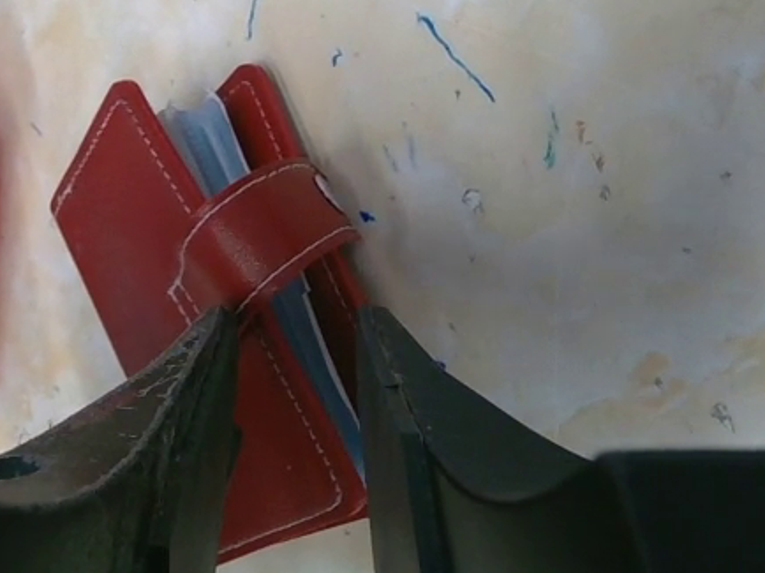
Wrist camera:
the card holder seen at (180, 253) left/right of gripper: left
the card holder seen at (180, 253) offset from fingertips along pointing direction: 17 mm
